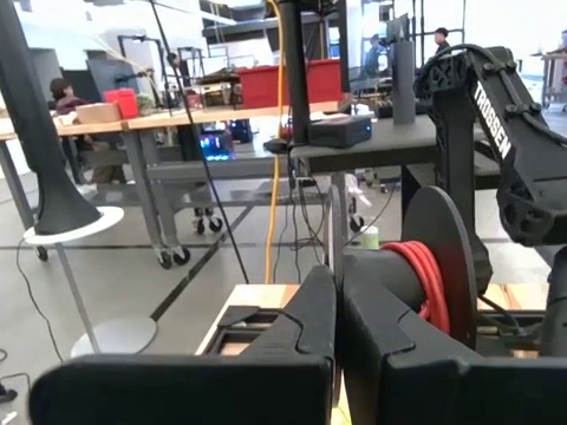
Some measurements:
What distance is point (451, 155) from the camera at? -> 48.3 cm.
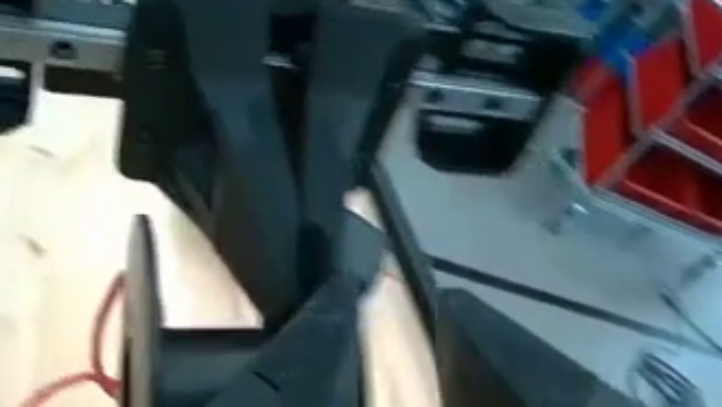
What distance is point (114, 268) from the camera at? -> 45.4 cm.
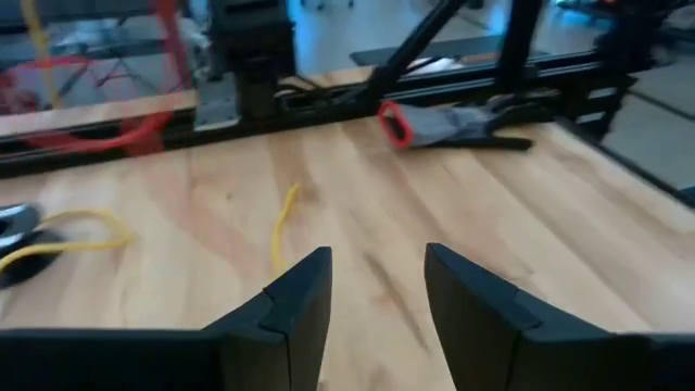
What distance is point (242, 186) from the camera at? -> 36.6 cm.
